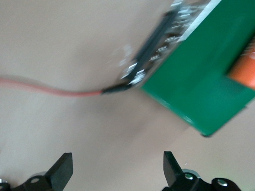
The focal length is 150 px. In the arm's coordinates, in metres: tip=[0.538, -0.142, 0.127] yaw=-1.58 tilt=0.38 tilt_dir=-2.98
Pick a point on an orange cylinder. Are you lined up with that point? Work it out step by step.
Orange cylinder: at (245, 69)
Where the gripper would land: (117, 98)
Offset right in the picture ≈ 0.168 m
Offset up in the picture ≈ 0.071 m
Picture right, in the arm's axes = (cos(yaw), sin(yaw)) = (cos(-1.58), sin(-1.58)) = (-0.009, -1.000)
Picture up, in the arm's axes = (-sin(yaw), cos(yaw)) = (1.000, -0.009)
Move = offset right * picture right + offset up * picture up = 0.168 * (-0.009, -1.000) + 0.071 * (1.000, -0.009) = (0.069, -0.169) m
New position = tip + move = (0.538, -0.142) + (0.069, -0.169) = (0.607, -0.311) m
Length of the move = sqrt(0.069^2 + (-0.169)^2) = 0.183 m
Lined up (within 0.02 m)? 0.183 >= 0.02, so no
